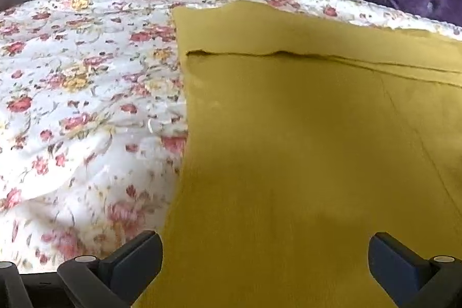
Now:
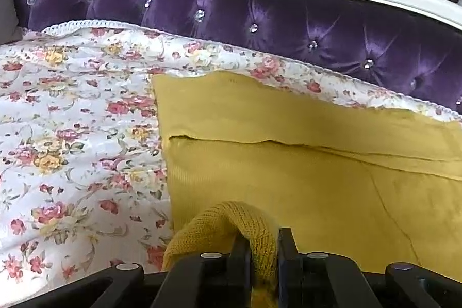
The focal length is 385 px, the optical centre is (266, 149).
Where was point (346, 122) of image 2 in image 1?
[360, 37]
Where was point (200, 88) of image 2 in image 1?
[216, 14]
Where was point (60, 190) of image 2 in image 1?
[86, 103]
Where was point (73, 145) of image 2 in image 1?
[99, 68]
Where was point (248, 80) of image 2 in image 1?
[265, 7]
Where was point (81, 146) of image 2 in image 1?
[105, 68]
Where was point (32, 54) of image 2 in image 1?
[59, 4]
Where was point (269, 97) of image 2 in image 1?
[284, 18]
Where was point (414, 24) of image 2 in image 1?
out of view
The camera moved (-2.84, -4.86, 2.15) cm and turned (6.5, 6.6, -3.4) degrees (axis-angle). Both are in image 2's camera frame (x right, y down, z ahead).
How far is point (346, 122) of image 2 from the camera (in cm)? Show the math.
Same point in image 1: (360, 37)
Lens distortion: too large to triangulate
Depth by eye ≈ 47.7 cm
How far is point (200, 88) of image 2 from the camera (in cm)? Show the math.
Same point in image 1: (216, 14)
Lens distortion: too large to triangulate
Depth by eye ≈ 44.4 cm
